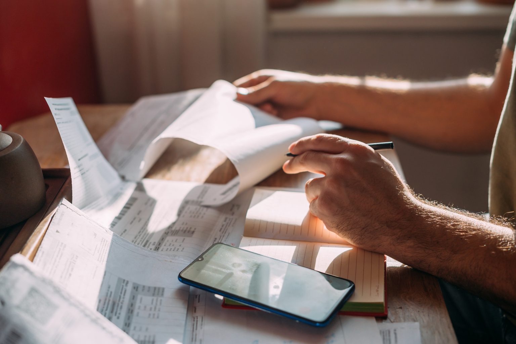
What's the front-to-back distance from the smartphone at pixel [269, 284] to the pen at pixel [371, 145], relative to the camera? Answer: 13.7 cm
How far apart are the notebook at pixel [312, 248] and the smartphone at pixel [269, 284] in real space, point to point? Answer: 7.8 cm
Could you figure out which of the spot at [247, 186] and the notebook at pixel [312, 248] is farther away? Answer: The spot at [247, 186]
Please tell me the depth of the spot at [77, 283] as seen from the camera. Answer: 54.3 cm
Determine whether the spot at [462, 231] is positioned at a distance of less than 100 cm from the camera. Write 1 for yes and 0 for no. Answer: 1
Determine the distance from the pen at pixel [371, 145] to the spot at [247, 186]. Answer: 14.7 cm
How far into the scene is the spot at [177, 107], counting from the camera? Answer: 92.3 cm
